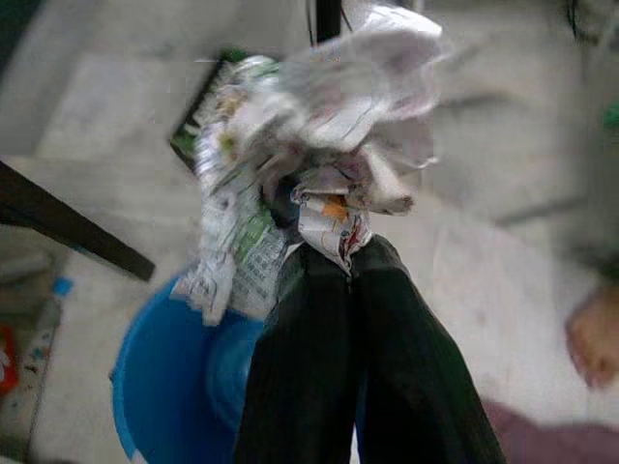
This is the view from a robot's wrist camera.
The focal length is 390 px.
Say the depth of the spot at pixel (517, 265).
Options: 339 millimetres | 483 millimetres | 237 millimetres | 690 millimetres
690 millimetres
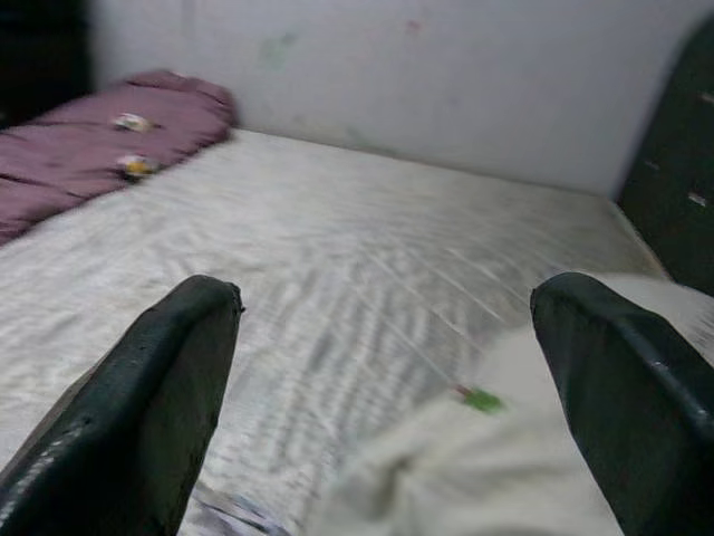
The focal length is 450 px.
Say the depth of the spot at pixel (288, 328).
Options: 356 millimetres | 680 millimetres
680 millimetres
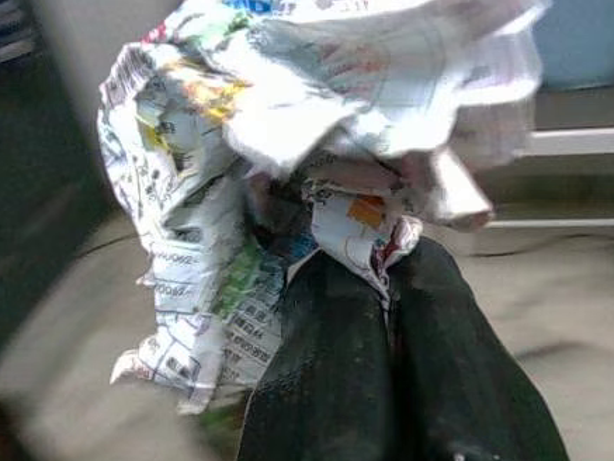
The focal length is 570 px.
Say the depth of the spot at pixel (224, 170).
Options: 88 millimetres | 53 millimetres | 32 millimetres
88 millimetres
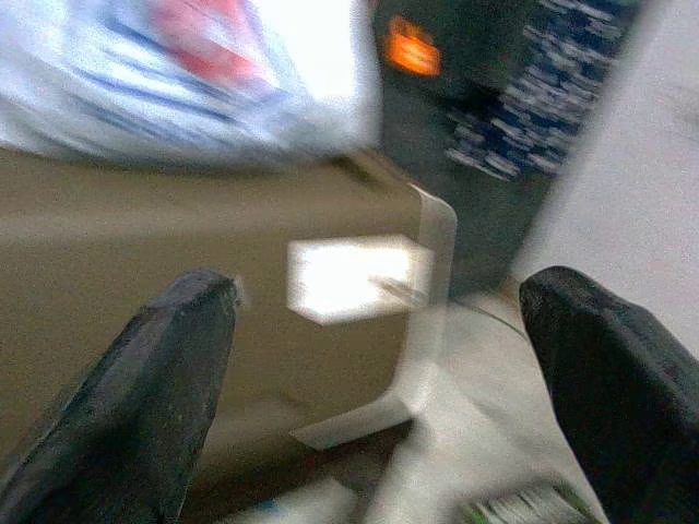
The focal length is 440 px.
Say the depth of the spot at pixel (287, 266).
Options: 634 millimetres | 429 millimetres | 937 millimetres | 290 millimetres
290 millimetres
